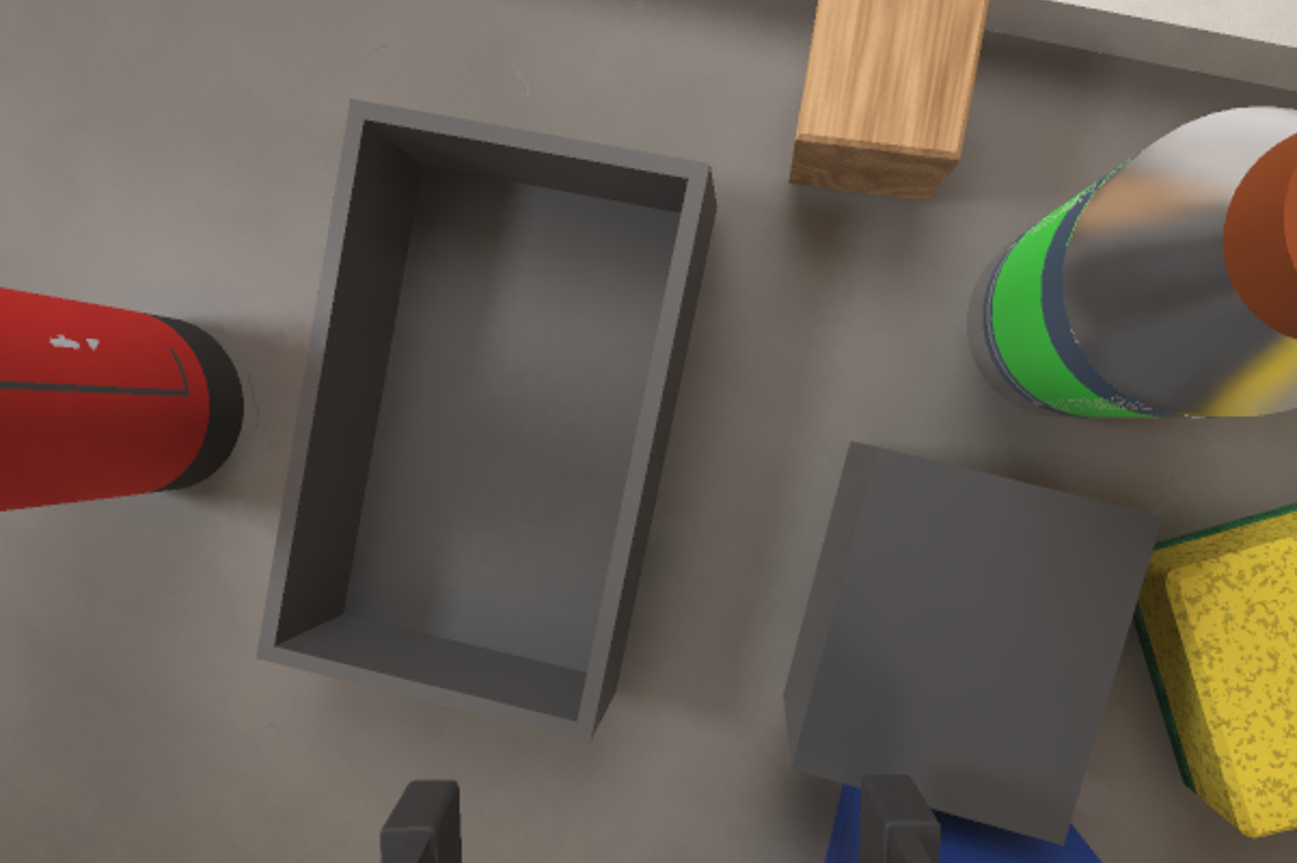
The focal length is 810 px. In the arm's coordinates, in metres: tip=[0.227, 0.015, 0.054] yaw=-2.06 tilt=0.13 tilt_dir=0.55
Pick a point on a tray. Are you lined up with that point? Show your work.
Tray: at (486, 415)
Going straight down, the gripper lands at: (687, 715)
Gap right in the image ≈ -0.054 m
Gap up in the image ≈ 0.083 m
Image right, in the arm's axes = (cos(yaw), sin(yaw)) = (cos(-2.06), sin(-2.06)) = (-0.470, -0.883)
Image up, in the arm's axes = (-sin(yaw), cos(yaw)) = (0.883, -0.470)
Move = gap right · image right + gap up · image up = -0.054 · (-0.470, -0.883) + 0.083 · (0.883, -0.470) = (0.099, 0.009) m
Goal = tip + move = (0.227, 0.015) + (0.099, 0.009) = (0.326, 0.024) m
Length of the move = √(0.099² + 0.009²) = 0.099 m
Lined up (within 0.02 m)? 0.099 ≥ 0.02, so no
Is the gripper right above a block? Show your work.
Block: at (963, 637)
Going straight down, the gripper lands at: (687, 715)
Gap right in the image ≈ 0.061 m
Gap up in the image ≈ 0.036 m
Image right, in the arm's axes = (cos(yaw), sin(yaw)) = (cos(-2.06), sin(-2.06)) = (-0.470, -0.883)
Image up, in the arm's axes = (-sin(yaw), cos(yaw)) = (0.883, -0.470)
Move = gap right · image right + gap up · image up = 0.061 · (-0.470, -0.883) + 0.036 · (0.883, -0.470) = (0.003, -0.071) m
Goal = tip + move = (0.227, 0.015) + (0.003, -0.071) = (0.230, -0.056) m
Length of the move = √(0.003² + (-0.071)²) = 0.071 m
Lined up (within 0.02 m)? 0.071 ≥ 0.02, so no
